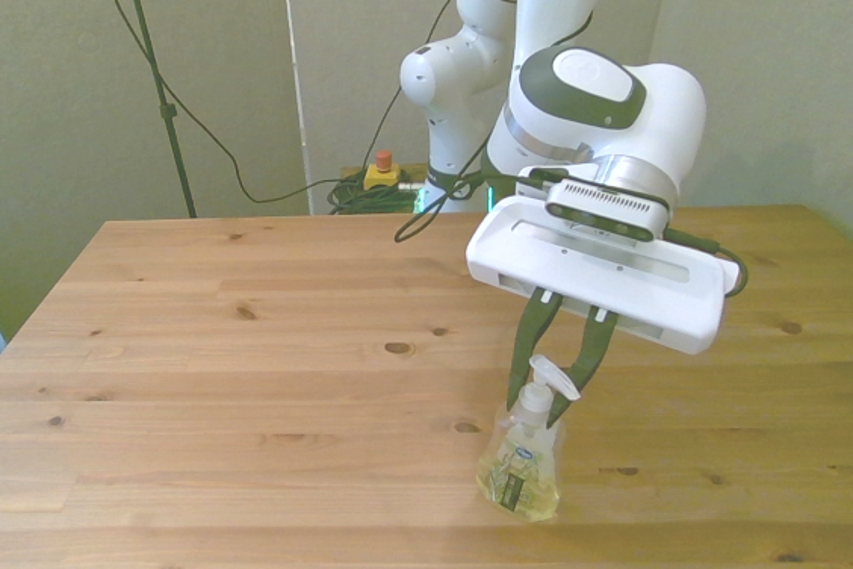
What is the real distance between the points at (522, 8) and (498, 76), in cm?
7.5
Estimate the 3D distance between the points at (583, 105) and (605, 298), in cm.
16.4
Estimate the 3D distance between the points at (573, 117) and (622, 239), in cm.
11.1
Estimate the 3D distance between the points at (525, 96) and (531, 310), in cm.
18.8
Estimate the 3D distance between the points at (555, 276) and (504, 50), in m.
0.308
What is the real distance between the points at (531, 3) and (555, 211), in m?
0.276
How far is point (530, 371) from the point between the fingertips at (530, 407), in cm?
2.9
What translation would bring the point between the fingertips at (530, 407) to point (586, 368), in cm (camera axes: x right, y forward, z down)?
4.3, 0.3, -2.9
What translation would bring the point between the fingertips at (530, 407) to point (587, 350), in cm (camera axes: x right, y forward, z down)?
4.3, 0.1, -4.3
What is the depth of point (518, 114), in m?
0.532
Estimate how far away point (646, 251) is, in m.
0.469
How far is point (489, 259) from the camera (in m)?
0.502
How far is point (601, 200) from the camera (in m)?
0.478
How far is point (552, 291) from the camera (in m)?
0.488
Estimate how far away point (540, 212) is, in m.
0.508
